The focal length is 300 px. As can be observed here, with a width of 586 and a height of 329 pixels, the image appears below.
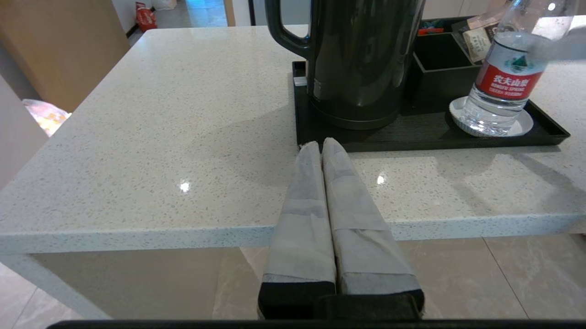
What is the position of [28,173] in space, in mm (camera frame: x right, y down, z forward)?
(-346, 6, 384)

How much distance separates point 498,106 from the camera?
35.9 cm

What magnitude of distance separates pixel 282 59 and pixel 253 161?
304mm

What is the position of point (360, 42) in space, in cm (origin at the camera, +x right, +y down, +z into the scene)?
(7.3, -13.9, 32.6)

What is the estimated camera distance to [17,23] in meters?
1.109

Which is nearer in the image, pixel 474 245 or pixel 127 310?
pixel 127 310

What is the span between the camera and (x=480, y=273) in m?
1.133

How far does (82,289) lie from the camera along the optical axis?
42.0cm

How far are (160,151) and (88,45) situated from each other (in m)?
1.546

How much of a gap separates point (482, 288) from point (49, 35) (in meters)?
2.027

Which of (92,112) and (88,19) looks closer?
(92,112)

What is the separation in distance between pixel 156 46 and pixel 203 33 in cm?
11.6

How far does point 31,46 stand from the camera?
3.828 feet

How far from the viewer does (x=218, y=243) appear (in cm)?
33.3

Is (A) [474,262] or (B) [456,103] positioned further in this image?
(A) [474,262]

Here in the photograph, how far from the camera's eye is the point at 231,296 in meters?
1.139

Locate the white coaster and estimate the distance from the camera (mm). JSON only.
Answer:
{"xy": [522, 125], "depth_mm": 413}

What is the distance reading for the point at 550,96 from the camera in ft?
1.617
